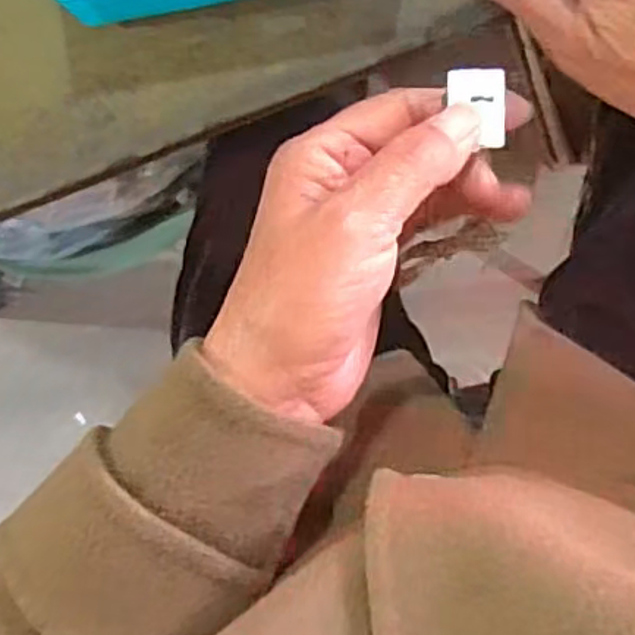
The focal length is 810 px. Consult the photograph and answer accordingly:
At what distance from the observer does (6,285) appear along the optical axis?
1.070 meters

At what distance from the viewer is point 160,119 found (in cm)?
32.1

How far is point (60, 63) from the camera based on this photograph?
12.61 inches

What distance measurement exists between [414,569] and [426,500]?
0.84 inches

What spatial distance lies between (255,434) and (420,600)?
0.227ft

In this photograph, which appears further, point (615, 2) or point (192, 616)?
point (192, 616)

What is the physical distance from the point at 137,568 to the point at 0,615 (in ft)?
0.174

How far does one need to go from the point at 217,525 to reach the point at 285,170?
119 mm

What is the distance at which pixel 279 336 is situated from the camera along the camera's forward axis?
25.8 centimetres

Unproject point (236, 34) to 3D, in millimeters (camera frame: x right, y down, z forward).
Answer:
(-32, -112, 311)

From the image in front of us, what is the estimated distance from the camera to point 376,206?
0.253 meters

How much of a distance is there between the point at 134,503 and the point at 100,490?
0.45 inches

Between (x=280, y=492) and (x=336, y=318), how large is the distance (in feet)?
0.213

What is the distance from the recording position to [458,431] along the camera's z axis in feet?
1.169

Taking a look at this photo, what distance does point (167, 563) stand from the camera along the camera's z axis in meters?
0.267

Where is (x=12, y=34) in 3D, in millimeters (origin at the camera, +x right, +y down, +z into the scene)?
(-124, -115, 323)

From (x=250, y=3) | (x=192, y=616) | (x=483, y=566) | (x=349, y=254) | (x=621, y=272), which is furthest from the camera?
(x=621, y=272)

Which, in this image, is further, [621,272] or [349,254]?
[621,272]

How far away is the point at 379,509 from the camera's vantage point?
0.254 m

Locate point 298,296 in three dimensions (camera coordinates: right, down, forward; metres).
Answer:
(-0.006, -0.007, 0.256)

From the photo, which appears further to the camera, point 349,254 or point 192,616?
point 192,616

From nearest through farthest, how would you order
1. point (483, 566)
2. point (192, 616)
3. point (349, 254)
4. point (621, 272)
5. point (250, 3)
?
1. point (483, 566)
2. point (349, 254)
3. point (192, 616)
4. point (250, 3)
5. point (621, 272)

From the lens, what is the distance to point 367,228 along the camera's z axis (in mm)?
251
